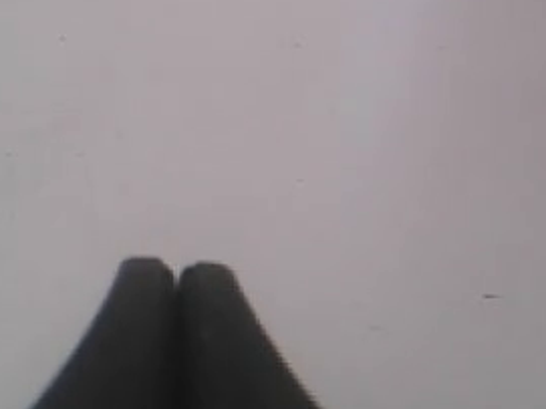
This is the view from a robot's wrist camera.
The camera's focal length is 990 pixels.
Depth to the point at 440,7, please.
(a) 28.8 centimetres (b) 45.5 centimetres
(b)
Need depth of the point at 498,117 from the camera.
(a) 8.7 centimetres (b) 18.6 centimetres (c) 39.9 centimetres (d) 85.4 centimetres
(c)
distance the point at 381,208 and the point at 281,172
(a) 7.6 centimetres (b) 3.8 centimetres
(b)
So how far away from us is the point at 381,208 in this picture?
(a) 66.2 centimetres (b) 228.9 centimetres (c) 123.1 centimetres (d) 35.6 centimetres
(d)
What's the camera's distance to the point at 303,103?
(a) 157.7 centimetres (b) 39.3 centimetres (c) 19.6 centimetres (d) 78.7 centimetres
(b)
